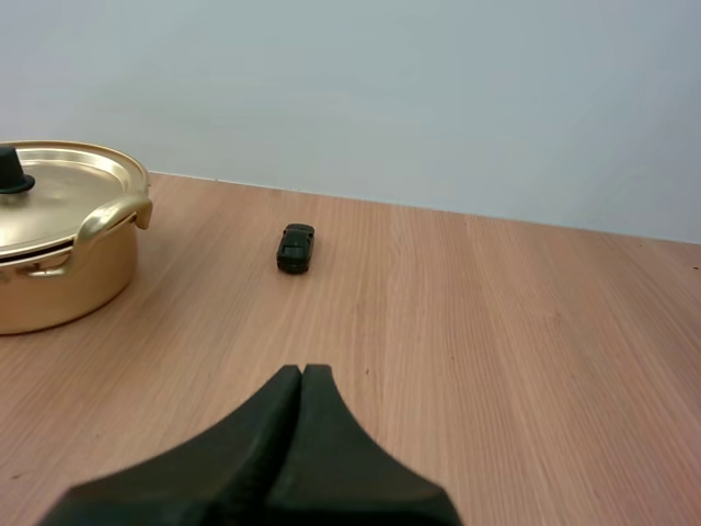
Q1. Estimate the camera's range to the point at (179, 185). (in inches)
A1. approx. 18.5 inches

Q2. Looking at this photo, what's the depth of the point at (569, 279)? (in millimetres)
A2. approx. 398 millimetres

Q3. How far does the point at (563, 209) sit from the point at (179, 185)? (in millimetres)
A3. approx. 431 millimetres

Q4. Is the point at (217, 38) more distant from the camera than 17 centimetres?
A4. yes

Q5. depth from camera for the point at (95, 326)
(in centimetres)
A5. approx. 29.1 centimetres

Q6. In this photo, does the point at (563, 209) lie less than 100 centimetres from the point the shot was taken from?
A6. yes

